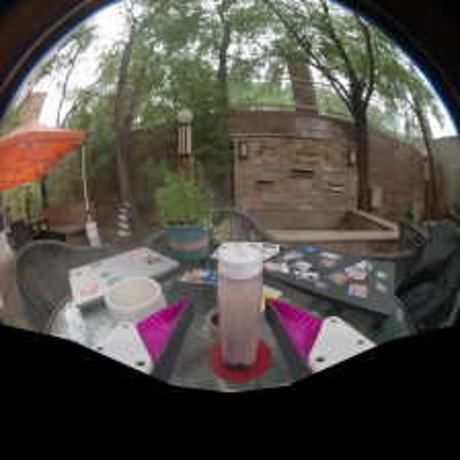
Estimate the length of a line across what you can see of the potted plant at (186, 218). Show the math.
True span ≈ 23.6 cm
Edges: (186, 179), (186, 257)
Span in pixels = 257 − 179 = 78 px
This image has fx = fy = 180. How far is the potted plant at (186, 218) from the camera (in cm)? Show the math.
Depth = focal length × true span / span in pixels = 180 × 23.6 / 78 = 54.5 cm
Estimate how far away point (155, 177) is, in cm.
243.1
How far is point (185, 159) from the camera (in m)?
2.367
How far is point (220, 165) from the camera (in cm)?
296.0
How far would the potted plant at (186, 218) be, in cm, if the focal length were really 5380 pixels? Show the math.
Depth = focal length × true span / span in pixels = 5380 × 23.6 / 78 = 1627.8 cm
